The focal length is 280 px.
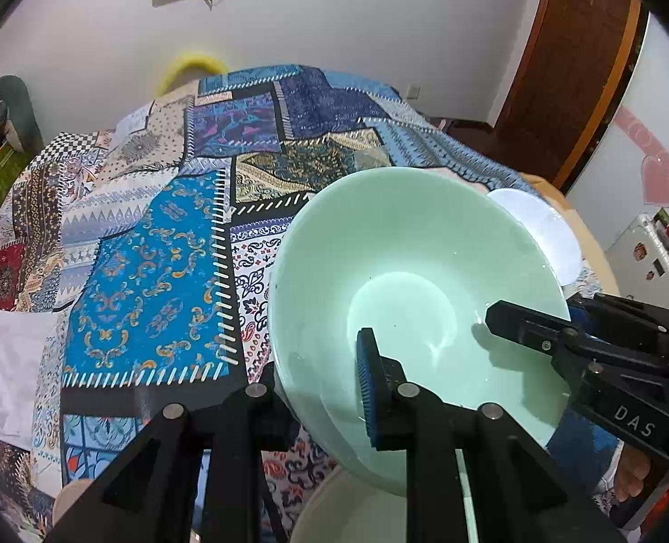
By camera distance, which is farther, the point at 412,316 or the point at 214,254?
the point at 214,254

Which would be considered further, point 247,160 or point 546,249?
point 247,160

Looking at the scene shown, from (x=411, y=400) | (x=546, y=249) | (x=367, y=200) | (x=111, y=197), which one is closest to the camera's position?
(x=411, y=400)

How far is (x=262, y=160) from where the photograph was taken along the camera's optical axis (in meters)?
0.346

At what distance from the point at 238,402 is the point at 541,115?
2242 millimetres

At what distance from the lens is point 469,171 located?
0.393 metres

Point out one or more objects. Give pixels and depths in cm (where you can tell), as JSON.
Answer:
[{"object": "wooden door", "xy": [573, 76]}, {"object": "patchwork bedspread", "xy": [154, 265], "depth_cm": 23.6}]

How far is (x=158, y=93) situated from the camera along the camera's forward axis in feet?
2.991

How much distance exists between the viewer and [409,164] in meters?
0.408

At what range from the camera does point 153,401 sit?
167 millimetres

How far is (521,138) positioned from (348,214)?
222.4cm

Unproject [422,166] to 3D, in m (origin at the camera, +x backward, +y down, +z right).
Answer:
(-0.410, -0.169, 0.142)

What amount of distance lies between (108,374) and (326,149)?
41.7 centimetres

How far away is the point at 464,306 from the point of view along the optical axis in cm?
14.9

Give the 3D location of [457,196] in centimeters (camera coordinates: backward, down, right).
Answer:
(-13.7, -4.1, 6.7)

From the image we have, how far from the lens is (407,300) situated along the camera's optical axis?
0.481ft

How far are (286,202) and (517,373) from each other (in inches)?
10.35

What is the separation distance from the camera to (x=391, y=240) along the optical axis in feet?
0.480
